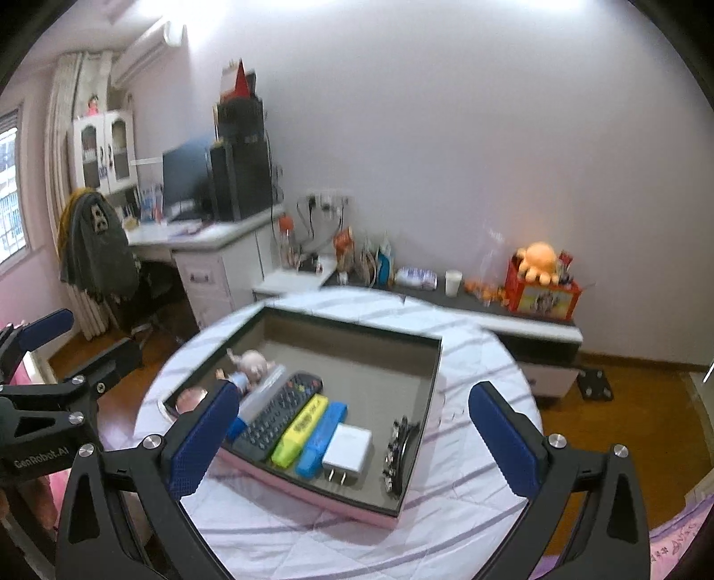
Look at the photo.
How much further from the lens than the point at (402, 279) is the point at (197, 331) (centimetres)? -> 39.5 centimetres
